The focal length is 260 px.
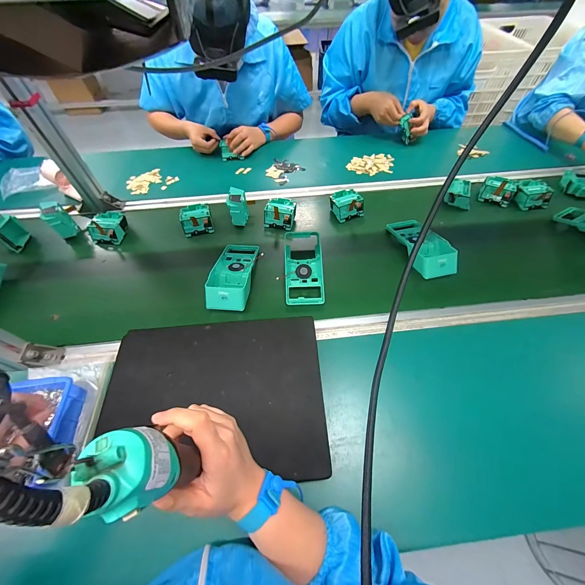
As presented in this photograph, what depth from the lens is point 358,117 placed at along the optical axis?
95.7 cm

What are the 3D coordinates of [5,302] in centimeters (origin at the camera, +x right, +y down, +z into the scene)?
(-61.8, 2.2, 55.9)

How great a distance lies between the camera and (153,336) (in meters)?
0.477

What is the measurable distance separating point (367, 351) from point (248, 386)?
0.220m

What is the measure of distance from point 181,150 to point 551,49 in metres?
1.781

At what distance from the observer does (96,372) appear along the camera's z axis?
1.499 feet

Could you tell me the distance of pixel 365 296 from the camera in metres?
0.547

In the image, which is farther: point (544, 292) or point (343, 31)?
point (343, 31)

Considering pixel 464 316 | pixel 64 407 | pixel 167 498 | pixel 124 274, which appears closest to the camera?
pixel 167 498

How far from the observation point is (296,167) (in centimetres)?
83.3

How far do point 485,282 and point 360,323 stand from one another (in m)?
0.322

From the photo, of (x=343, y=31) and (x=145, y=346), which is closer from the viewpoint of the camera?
(x=145, y=346)

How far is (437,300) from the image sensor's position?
54.5cm

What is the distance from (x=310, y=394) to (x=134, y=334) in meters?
0.336

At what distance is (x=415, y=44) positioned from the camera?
82.8 cm

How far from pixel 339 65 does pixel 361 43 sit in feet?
0.307

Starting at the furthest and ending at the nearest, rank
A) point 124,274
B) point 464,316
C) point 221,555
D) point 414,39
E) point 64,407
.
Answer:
point 414,39 → point 124,274 → point 464,316 → point 64,407 → point 221,555

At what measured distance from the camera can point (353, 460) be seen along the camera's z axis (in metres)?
0.384

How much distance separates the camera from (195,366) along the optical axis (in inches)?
17.46

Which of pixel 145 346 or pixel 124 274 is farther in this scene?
pixel 124 274

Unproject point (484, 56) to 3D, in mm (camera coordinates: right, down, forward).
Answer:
(998, -1224, 1350)

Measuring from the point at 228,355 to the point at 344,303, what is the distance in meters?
0.251

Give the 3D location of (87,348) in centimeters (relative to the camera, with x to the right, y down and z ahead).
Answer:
(-39.7, 10.8, 50.4)
